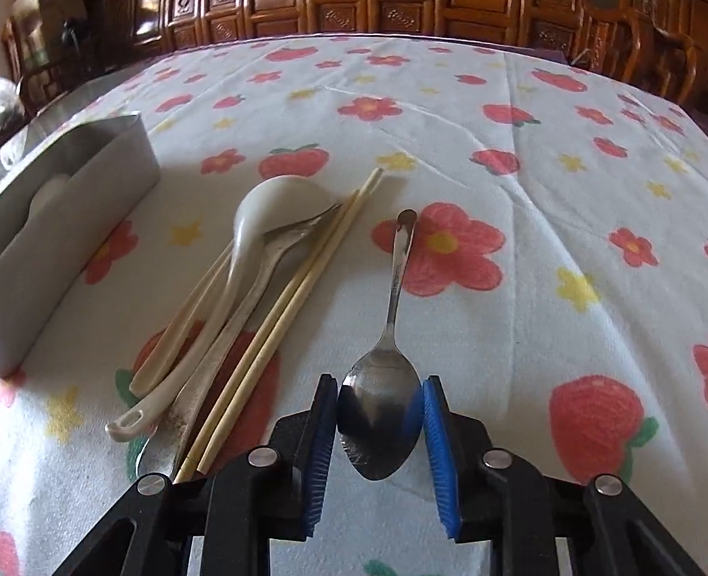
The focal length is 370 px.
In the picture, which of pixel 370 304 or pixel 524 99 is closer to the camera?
pixel 370 304

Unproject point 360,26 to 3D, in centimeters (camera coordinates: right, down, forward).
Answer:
(0.4, -86.8, 101.7)

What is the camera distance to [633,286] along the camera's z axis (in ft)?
0.520

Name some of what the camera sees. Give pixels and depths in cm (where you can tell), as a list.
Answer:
- worktop [593, 227]: 18.9 cm
- steel tray [62, 227]
- white ladle [255, 227]: 17.1 cm
- steel spoon [389, 348]

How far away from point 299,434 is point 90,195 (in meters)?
0.210

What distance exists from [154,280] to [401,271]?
0.133 metres

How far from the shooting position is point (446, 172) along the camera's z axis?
22.7 centimetres

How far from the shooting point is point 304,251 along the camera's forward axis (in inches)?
7.27

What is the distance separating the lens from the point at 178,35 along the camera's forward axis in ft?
3.910

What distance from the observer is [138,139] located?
21.9 centimetres

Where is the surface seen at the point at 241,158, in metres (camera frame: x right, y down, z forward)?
(-0.086, -0.097, 0.260)

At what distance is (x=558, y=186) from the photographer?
21.6 centimetres

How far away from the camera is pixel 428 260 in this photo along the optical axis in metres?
0.178

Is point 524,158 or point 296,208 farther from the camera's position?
point 524,158

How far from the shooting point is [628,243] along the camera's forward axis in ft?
0.589

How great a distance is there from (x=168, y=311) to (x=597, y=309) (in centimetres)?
21.1

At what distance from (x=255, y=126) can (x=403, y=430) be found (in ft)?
0.922

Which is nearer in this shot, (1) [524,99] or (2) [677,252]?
(2) [677,252]
